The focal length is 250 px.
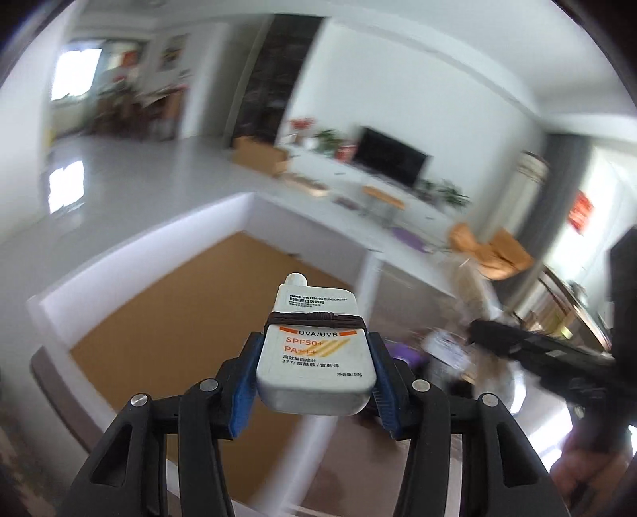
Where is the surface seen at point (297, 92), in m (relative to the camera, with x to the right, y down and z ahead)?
(-0.189, -2.304, 2.480)

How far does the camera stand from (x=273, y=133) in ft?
9.318

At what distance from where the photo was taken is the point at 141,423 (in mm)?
51

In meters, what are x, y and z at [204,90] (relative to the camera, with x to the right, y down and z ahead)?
(-1.701, -2.926, 2.795)

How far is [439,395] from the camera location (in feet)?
0.219

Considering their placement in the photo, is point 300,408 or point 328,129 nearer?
point 300,408

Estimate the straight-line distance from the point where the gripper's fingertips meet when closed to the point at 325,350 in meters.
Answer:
0.032

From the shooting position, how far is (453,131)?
2.235 meters

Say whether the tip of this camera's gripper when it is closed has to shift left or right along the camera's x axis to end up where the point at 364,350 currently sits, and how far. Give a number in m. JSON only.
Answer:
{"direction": "right", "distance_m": 0.022}

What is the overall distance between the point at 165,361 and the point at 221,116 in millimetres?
4267

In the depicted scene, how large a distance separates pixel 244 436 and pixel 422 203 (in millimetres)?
2894

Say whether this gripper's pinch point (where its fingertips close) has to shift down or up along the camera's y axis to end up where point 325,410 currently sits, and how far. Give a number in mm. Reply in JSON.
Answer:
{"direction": "down", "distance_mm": 20}

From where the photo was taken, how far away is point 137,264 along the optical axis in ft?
0.988

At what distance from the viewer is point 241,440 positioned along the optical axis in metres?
0.226

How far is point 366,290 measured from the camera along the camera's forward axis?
14.65 inches

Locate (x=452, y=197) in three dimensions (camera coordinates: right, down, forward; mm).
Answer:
(1695, -950, 2541)

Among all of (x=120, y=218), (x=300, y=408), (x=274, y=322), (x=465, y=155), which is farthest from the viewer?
(x=465, y=155)

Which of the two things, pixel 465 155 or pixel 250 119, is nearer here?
pixel 465 155

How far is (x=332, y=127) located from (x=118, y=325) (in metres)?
3.163

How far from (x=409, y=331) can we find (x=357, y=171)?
8.458ft

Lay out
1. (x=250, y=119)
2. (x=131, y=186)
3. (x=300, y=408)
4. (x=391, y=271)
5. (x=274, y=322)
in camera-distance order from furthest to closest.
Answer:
(x=250, y=119), (x=131, y=186), (x=391, y=271), (x=274, y=322), (x=300, y=408)

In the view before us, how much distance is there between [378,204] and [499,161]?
68.60 inches

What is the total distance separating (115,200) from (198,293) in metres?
2.032

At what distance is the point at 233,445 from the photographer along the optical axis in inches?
8.59

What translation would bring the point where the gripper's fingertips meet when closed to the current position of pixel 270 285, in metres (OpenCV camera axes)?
(-0.078, -0.016, 0.324)

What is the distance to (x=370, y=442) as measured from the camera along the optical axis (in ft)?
0.888

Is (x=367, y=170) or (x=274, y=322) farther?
(x=367, y=170)
